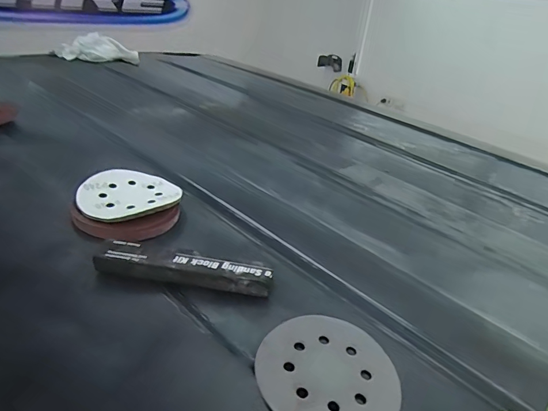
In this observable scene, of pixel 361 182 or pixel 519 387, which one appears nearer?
pixel 519 387

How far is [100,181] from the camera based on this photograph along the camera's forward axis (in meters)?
0.51

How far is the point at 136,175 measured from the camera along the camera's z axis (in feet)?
1.78

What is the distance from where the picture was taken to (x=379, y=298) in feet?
1.36

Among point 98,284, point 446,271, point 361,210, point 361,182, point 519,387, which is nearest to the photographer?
point 519,387

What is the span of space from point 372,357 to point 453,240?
239 millimetres

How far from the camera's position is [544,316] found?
42.8 centimetres

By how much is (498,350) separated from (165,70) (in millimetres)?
1225

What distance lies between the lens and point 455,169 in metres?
0.77

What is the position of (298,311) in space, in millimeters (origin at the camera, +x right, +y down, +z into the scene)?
(24, 103, 392)

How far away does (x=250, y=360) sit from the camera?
1.118 ft

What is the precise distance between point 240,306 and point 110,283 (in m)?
0.13

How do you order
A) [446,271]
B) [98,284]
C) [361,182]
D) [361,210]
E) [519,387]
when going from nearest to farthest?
[519,387], [98,284], [446,271], [361,210], [361,182]

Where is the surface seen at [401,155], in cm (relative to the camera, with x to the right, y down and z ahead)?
(24.9, -9.8, 79.2)

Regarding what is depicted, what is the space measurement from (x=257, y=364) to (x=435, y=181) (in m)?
0.50

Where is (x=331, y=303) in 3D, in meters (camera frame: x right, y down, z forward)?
(0.057, 0.098, 0.402)

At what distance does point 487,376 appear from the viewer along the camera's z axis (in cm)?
34.4

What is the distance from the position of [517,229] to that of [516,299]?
18.7 centimetres

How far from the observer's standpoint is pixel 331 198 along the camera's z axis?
0.60 metres

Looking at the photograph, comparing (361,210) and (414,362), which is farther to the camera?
(361,210)

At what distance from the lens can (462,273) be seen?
1.522ft

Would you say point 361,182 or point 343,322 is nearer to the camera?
point 343,322

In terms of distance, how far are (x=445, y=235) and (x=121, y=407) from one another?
42.0 centimetres
